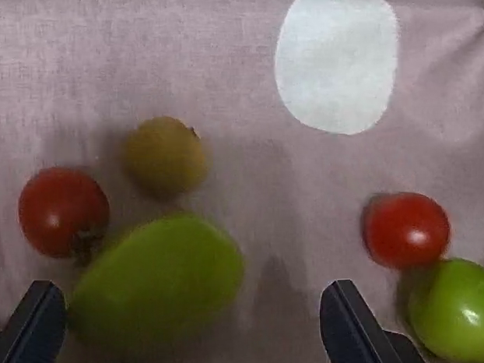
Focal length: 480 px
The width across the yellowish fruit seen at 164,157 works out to 1.0 inches.
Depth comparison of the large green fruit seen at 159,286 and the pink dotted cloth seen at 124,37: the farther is the pink dotted cloth.
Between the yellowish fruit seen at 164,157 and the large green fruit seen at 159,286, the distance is 1.9 inches.
